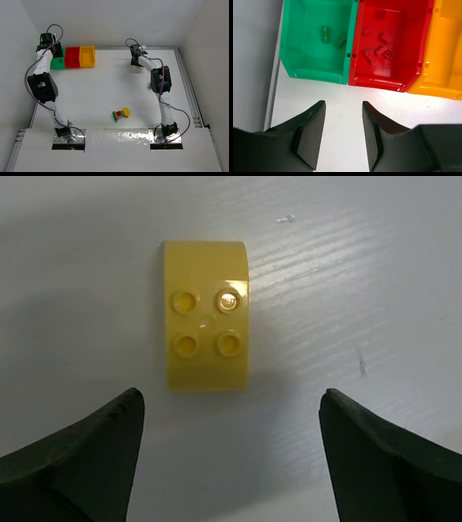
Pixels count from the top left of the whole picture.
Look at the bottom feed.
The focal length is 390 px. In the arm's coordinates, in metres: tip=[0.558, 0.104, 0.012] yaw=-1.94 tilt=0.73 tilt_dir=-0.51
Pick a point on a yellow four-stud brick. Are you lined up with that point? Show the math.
Yellow four-stud brick: at (206, 316)
Spot straight below the gripper: (228, 393)
Gap right in the image: about -0.009 m
Gap up in the image: about 0.031 m
Image right, in the arm's axes = (cos(yaw), sin(yaw)) = (cos(-1.94), sin(-1.94)) = (-0.361, -0.933)
Image up, in the arm's axes = (-sin(yaw), cos(yaw)) = (0.933, -0.361)
Move = gap right * image right + gap up * image up = -0.009 * (-0.361, -0.933) + 0.031 * (0.933, -0.361) = (0.032, -0.003) m
Target = tip + move = (0.558, 0.104) + (0.032, -0.003) = (0.590, 0.101) m
Length of the move = sqrt(0.032^2 + (-0.003)^2) = 0.032 m
Lined up (within 0.02 m)? 0.032 >= 0.02, so no
